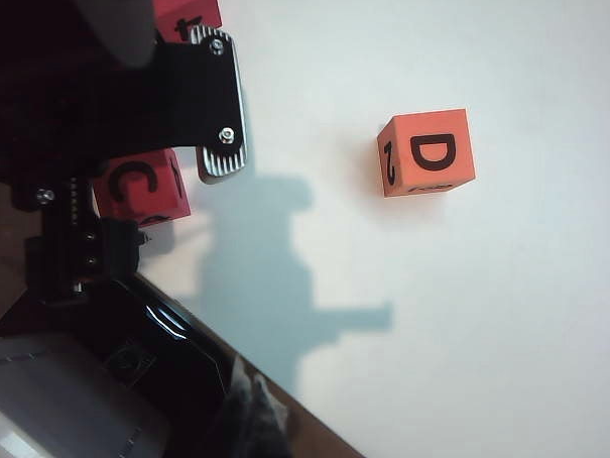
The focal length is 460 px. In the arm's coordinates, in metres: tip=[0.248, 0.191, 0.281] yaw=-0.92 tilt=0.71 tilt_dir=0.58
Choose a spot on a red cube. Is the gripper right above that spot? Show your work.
Red cube: at (137, 187)
Spot straight below the gripper: (262, 315)
Gap right in the picture ≈ -0.085 m
Gap up in the picture ≈ 0.085 m
Picture right, in the arm's axes = (cos(yaw), sin(yaw)) = (cos(-0.92), sin(-0.92)) = (0.606, -0.796)
Picture up, in the arm's axes = (-sin(yaw), cos(yaw)) = (0.796, 0.606)
Move = gap right × picture right + gap up × picture up = -0.085 × (0.606, -0.796) + 0.085 × (0.796, 0.606) = (0.016, 0.119) m
New position = tip + move = (0.248, 0.191) + (0.016, 0.119) = (0.264, 0.310) m
Distance to move = √(0.016² + 0.119²) = 0.120 m
Lined up (within 0.02 m)? 0.120 ≥ 0.02, so no
